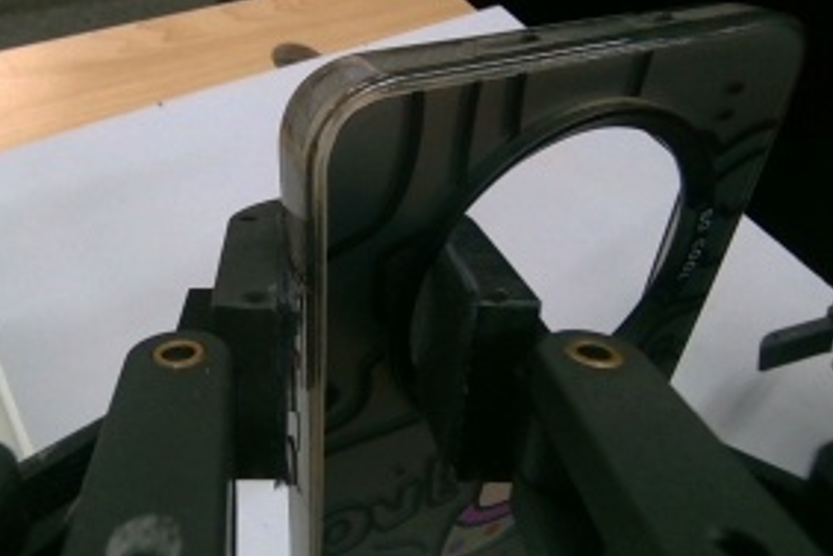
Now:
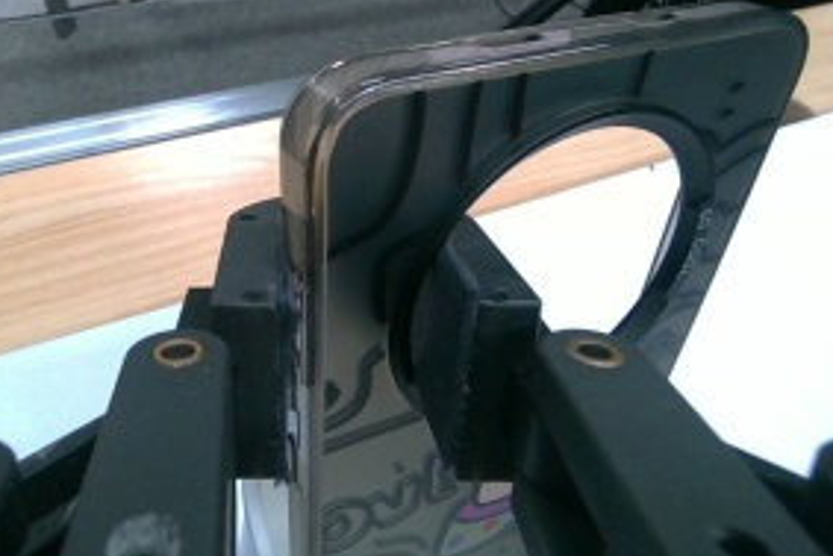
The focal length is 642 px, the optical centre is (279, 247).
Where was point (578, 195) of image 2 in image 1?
[94, 127]
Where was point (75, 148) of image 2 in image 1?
out of view
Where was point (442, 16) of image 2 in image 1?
out of view
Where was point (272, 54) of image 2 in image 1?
out of view
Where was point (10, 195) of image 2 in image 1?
out of view
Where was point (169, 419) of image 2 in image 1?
on the gripper
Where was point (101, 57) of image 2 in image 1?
out of view
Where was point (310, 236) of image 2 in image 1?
on the gripper
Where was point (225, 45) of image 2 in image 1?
out of view
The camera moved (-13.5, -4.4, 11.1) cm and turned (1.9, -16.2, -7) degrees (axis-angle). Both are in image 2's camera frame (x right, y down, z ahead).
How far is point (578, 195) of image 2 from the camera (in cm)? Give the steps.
In image 1: (94, 127)
Lens distortion: small
Without the rotation = (94, 127) rotated by (-1.9, 16.2, 7) degrees = (294, 143)
Disparity in x = 294 - 578 = -284 px
Pixels from centre = 294 - 279 = 15 px
Depth = (focal length * move right - pixels from centre * move ahead) / disparity = (642 * (-13.5) - 15 * 11.1) / (-284) = (-8667 - 166.5) / (-284) = -8833.5 / (-284) = 31.1 cm
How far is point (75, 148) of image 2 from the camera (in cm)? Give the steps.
In image 1: out of view, so can't triangulate
Depth ≈ 116.9 cm
